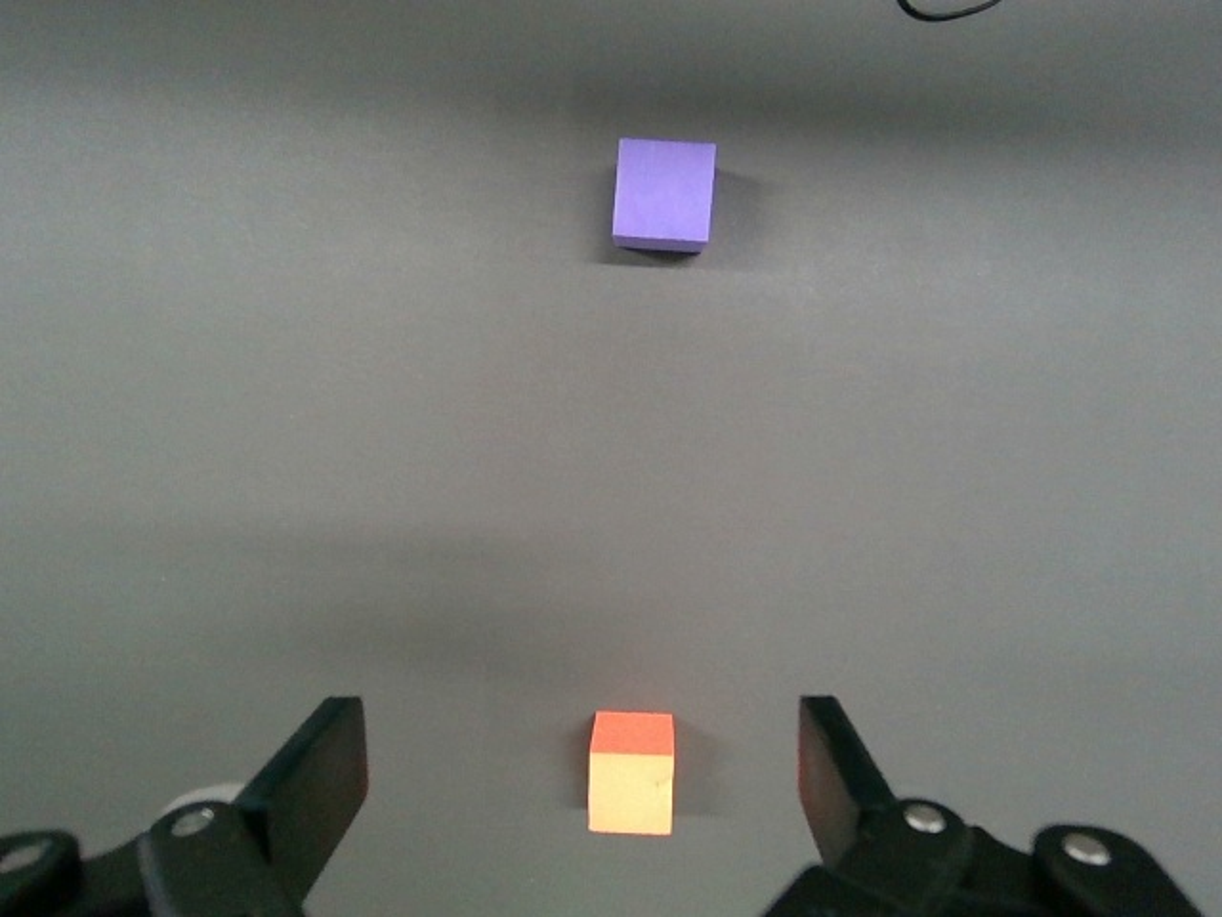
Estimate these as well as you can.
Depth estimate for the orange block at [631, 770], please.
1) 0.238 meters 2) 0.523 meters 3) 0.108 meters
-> 2
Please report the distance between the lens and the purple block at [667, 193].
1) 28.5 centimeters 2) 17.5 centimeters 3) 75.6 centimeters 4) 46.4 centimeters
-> 4
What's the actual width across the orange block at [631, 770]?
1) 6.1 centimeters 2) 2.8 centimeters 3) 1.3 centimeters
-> 1
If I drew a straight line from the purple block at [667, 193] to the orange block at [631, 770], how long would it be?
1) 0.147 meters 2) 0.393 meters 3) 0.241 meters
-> 2
